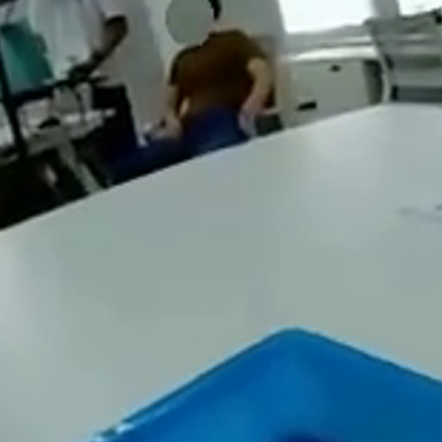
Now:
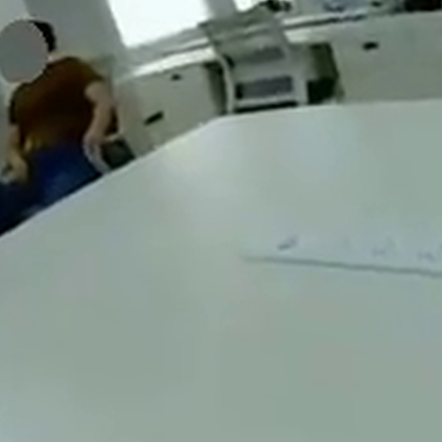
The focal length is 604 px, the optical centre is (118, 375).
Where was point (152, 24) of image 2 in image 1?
[315, 16]
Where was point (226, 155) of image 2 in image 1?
[384, 135]
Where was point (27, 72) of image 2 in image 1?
[193, 37]
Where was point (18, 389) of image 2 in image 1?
[184, 280]
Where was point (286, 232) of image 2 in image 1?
[438, 200]
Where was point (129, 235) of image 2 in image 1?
[292, 182]
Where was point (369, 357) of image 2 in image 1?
out of view
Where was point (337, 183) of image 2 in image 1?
out of view
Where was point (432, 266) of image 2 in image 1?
out of view
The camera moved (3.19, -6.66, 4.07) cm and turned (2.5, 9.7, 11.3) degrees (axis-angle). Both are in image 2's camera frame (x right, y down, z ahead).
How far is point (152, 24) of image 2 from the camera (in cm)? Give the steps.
Match in image 1: (315, 16)
Lens distortion: too large to triangulate
Depth by eye: about 460.9 cm
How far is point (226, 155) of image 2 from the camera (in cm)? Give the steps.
Match in image 1: (384, 135)
Lens distortion: too large to triangulate
Depth by eye: about 83.3 cm
